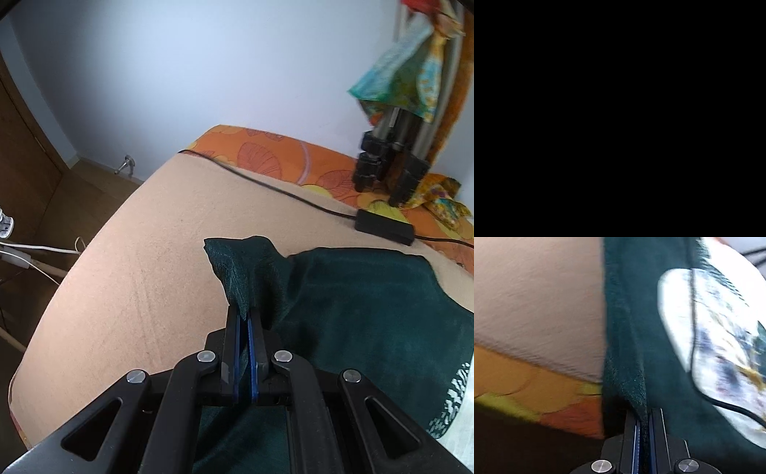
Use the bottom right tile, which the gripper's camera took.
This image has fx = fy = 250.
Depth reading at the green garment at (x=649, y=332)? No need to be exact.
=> 0.21 metres
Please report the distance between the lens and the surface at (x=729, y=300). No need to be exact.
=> 0.34 metres
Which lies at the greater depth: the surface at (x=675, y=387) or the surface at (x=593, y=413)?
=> the surface at (x=675, y=387)
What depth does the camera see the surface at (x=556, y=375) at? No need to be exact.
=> 0.15 metres
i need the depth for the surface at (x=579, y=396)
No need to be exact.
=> 0.15 metres
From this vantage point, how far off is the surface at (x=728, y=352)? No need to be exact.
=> 0.26 metres
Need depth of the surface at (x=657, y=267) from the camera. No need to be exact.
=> 0.28 metres
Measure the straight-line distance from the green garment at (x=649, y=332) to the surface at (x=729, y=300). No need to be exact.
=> 0.20 metres
